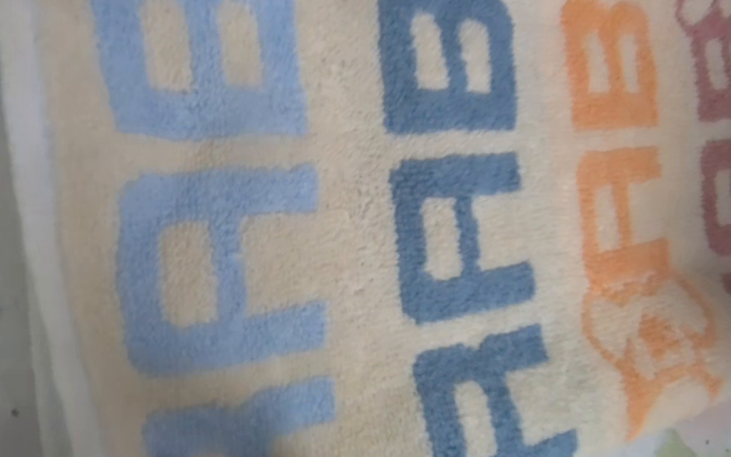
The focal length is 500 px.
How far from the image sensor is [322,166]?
0.339ft

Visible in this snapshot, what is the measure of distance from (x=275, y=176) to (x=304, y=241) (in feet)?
0.045

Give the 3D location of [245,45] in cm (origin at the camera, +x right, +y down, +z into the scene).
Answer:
(-2.3, -3.3, 9.4)

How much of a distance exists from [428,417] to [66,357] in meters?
0.078

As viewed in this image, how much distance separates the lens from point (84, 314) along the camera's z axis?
8.0cm

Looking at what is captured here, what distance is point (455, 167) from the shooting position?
4.82 inches

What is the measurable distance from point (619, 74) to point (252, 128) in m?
0.112

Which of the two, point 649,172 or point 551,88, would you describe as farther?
point 649,172

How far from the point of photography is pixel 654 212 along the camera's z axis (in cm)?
16.5

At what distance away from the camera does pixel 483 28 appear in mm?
128

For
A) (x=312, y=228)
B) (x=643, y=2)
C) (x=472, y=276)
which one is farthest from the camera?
(x=643, y=2)

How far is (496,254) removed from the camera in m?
0.130

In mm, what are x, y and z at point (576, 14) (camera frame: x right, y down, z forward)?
(54, -53, 147)

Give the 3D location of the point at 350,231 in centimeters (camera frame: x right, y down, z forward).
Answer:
(-0.4, 0.1, 10.7)

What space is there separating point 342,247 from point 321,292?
0.010 metres

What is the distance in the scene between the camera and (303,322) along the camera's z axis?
0.102 m

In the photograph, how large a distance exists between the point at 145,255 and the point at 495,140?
0.086 metres

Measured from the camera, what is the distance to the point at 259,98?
0.314ft

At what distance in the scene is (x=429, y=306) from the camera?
11.9cm

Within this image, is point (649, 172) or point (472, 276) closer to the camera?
point (472, 276)

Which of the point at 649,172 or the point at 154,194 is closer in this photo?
the point at 154,194

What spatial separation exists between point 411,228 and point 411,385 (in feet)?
0.108

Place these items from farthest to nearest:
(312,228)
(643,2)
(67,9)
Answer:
(643,2) > (312,228) > (67,9)
